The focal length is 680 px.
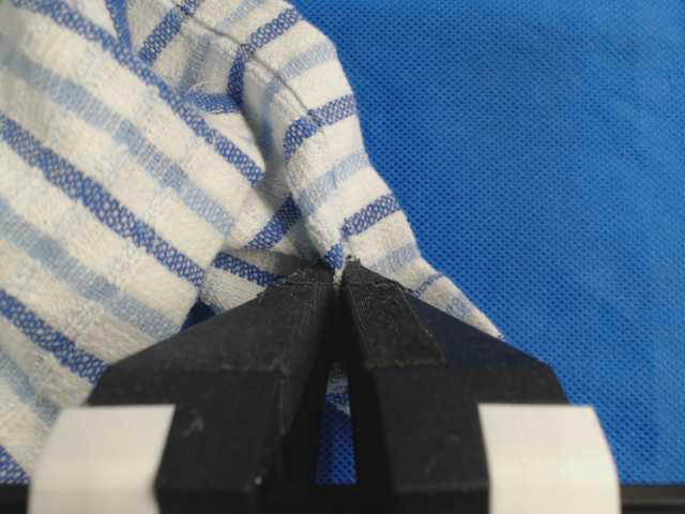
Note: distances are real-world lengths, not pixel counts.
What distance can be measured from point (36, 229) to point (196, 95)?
44 millimetres

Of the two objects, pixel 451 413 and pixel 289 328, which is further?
pixel 289 328

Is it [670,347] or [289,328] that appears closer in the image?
[289,328]

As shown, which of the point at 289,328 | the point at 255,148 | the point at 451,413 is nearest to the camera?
the point at 451,413

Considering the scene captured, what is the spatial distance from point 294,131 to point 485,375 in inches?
2.97

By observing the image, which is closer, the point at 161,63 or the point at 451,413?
the point at 451,413

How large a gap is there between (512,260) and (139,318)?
8.8 centimetres

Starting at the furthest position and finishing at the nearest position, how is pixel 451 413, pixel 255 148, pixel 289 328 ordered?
pixel 255 148 → pixel 289 328 → pixel 451 413

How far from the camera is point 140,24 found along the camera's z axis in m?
0.149

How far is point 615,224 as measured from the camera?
16.8 cm

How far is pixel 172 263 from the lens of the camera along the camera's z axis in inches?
5.48

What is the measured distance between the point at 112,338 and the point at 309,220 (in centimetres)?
4.6

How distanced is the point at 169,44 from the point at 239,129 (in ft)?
0.080

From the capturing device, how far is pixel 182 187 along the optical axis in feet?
0.463

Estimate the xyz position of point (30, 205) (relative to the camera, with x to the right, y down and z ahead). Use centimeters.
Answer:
(-6.0, -0.9, 13.5)

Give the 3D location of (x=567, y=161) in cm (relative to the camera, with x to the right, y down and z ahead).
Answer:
(6.0, -2.3, 17.2)

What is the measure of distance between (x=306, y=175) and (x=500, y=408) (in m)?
0.077

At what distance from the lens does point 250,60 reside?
14.7cm

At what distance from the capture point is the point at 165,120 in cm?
14.2

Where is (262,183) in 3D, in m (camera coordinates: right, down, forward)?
(-0.015, -0.015, 0.151)

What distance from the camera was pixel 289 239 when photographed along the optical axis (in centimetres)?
14.9

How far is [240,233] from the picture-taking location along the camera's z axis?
0.486 ft

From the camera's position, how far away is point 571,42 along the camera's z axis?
6.99 inches
